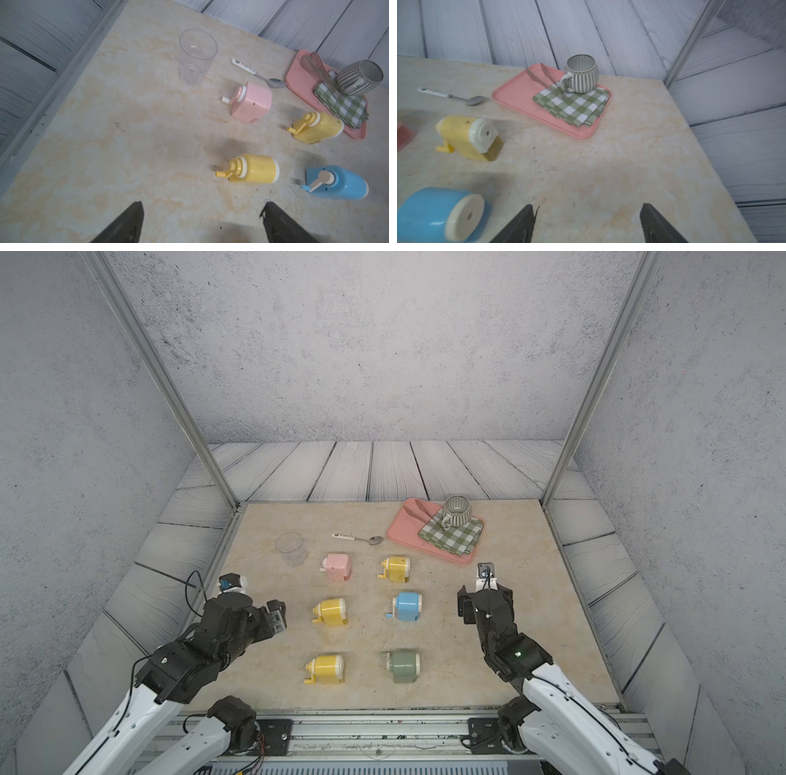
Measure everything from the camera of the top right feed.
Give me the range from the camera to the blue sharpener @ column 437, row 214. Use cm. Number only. 15.9
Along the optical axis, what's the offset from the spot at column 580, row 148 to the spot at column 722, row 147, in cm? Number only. 5.8
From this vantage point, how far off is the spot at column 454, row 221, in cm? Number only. 16.0
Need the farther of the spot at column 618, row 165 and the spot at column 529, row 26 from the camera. spot at column 529, row 26
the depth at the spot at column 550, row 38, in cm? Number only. 48.8
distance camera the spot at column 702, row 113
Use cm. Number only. 45.0
